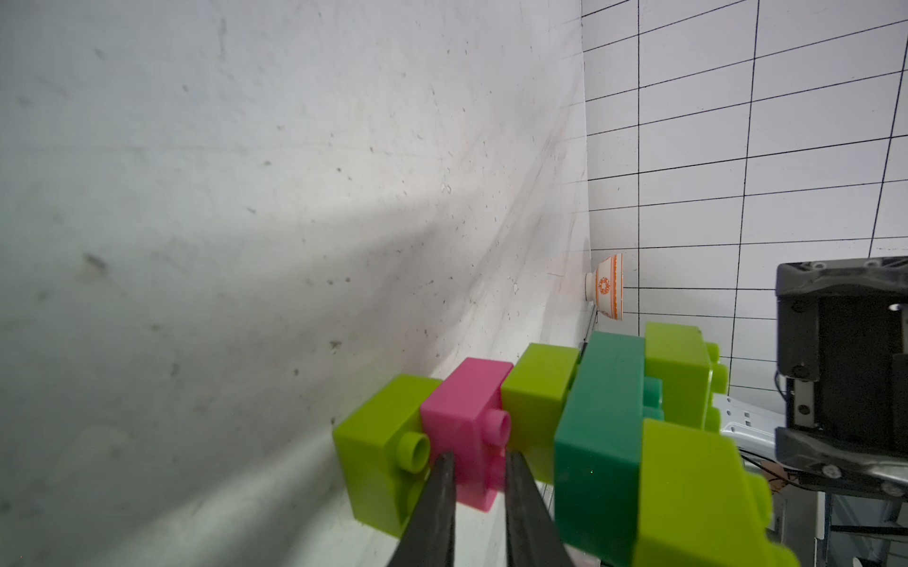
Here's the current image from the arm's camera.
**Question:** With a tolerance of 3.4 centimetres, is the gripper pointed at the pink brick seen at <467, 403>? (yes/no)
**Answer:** yes

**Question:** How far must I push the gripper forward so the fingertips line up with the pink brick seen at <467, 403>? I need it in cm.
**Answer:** ~0.5 centimetres

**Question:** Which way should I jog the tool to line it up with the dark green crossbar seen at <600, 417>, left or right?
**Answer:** right

